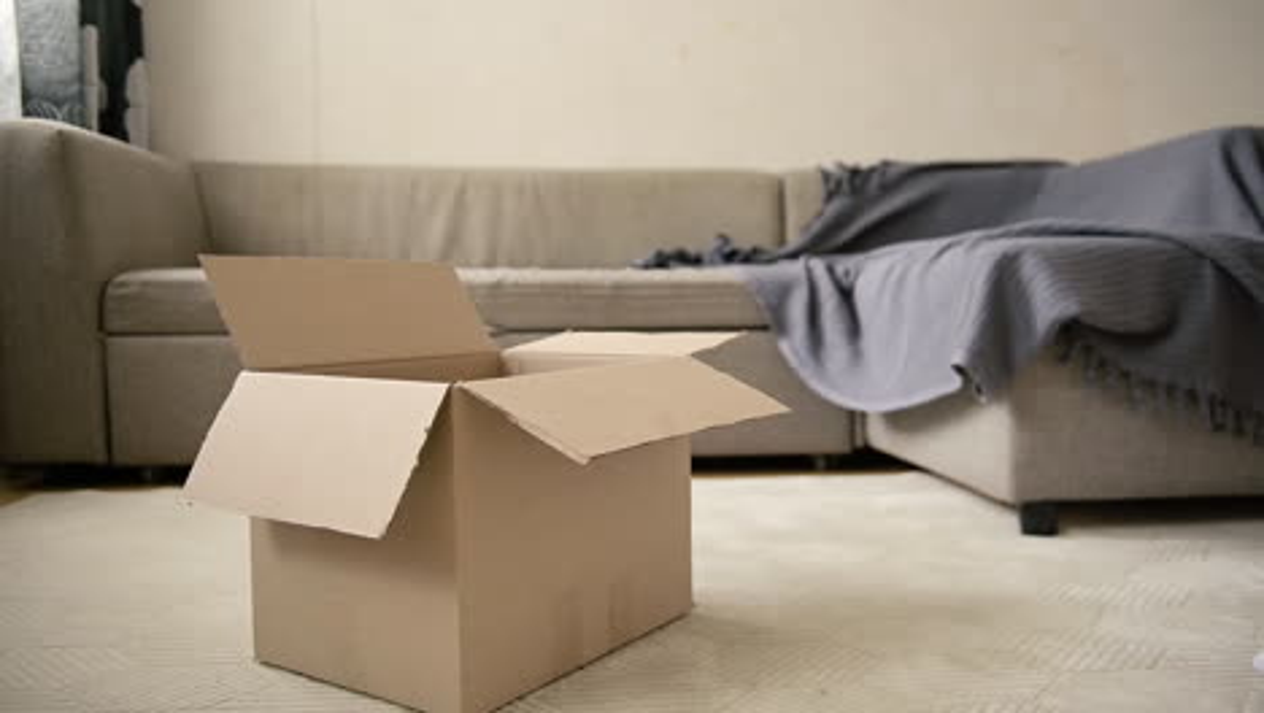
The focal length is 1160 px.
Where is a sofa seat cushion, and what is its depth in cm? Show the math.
Pixel: (492, 301)
Opposite edges: (109, 306), (752, 301)
Apparent span = sqrt((752 - 109)^2 + (306 - 301)^2) = 643 px
Actual span ≈ 134.3 cm
Depth = focal length * actual span / apparent span = 1160 * 134.3 / 643 = 242.3 cm
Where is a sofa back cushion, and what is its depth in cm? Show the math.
Pixel: (482, 212)
Opposite edges: (206, 212), (779, 217)
Apparent span = sqrt((779 - 206)^2 + (217 - 212)^2) = 573 px
Actual span ≈ 149.0 cm
Depth = focal length * actual span / apparent span = 1160 * 149.0 / 573 = 301.6 cm
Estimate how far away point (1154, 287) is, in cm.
184.7
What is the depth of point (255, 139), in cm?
322.9
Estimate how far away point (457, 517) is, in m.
1.272
